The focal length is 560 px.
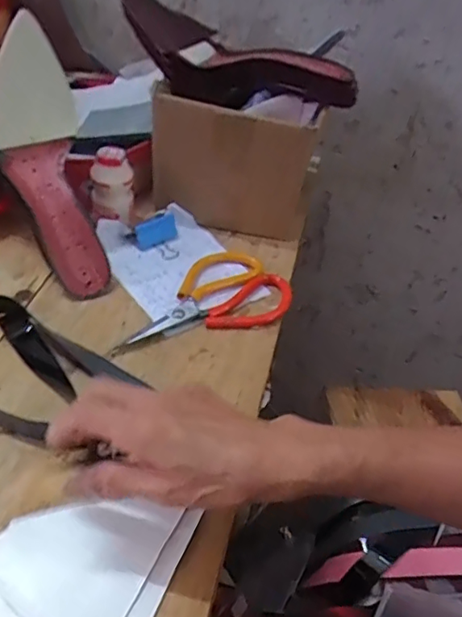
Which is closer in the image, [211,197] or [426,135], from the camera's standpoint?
[211,197]

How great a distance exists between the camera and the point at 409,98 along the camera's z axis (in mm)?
774

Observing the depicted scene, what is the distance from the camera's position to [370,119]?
2.644ft

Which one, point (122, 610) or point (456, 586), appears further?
point (456, 586)

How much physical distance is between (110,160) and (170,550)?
0.417m

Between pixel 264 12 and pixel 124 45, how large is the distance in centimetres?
20.6

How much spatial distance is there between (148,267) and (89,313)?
0.096 m

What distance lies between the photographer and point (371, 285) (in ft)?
3.138

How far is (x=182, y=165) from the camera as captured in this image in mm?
665

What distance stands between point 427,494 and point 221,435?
13.1 cm

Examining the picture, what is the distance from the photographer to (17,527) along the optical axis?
14.61 inches

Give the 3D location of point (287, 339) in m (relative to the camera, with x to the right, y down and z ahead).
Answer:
(0.109, 0.060, 1.077)

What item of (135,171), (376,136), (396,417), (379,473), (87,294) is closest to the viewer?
(379,473)

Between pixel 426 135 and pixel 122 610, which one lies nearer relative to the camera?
pixel 122 610

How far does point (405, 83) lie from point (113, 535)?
0.677 m

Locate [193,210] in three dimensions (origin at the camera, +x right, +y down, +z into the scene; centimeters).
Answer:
(-4.7, -12.3, 70.5)

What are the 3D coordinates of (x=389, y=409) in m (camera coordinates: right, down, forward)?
(0.216, 0.137, 0.755)

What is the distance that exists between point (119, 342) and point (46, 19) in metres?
0.526

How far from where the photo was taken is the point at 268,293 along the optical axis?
1.938 ft

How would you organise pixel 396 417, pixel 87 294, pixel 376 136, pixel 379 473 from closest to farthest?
pixel 379 473 → pixel 87 294 → pixel 396 417 → pixel 376 136

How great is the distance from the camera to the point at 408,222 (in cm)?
87.8

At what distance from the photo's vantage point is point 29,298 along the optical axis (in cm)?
54.8

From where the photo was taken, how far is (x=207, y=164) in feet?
2.150
